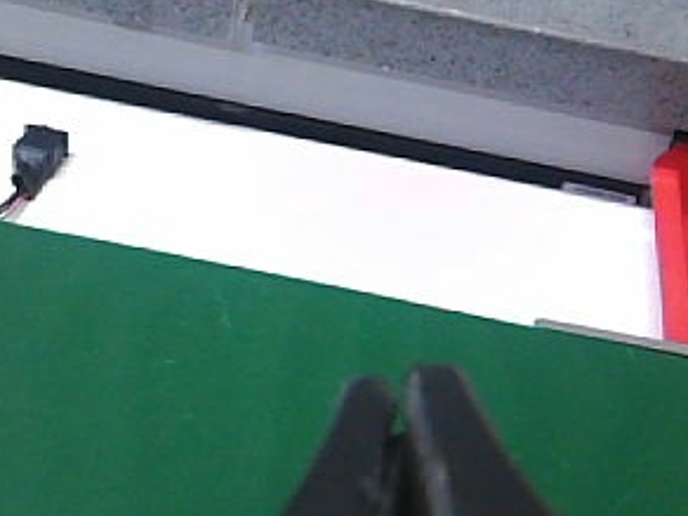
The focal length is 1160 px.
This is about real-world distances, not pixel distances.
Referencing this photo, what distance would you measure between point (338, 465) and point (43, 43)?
54.5 centimetres

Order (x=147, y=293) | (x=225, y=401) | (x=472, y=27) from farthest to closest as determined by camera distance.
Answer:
(x=472, y=27) → (x=147, y=293) → (x=225, y=401)

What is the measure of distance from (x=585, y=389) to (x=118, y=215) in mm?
244

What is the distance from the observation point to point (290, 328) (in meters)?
0.408

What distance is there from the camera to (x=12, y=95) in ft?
1.984

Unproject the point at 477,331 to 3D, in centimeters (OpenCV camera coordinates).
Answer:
(4.8, 2.6, 41.7)

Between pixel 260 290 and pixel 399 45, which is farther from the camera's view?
pixel 399 45

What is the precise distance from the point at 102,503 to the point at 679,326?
25.5 centimetres

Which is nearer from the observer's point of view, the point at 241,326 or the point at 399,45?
the point at 241,326

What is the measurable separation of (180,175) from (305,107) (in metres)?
0.076

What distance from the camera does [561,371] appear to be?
0.409m

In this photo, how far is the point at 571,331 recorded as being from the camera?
1.385ft

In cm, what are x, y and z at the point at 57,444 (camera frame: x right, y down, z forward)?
(-8.6, 5.6, 36.5)

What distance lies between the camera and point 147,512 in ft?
1.152

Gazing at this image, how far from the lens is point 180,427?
37.4cm

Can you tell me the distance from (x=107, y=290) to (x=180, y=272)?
0.027 metres

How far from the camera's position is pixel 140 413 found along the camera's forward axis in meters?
0.376

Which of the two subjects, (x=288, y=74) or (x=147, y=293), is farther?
(x=288, y=74)

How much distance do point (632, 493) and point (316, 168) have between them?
0.875ft

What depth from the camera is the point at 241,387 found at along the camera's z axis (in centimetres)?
38.7

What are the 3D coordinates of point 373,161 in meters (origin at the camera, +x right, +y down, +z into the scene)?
(0.015, -0.050, 0.596)

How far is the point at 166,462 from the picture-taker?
0.364m

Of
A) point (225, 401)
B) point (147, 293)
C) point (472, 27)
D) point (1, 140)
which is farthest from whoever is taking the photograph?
point (1, 140)
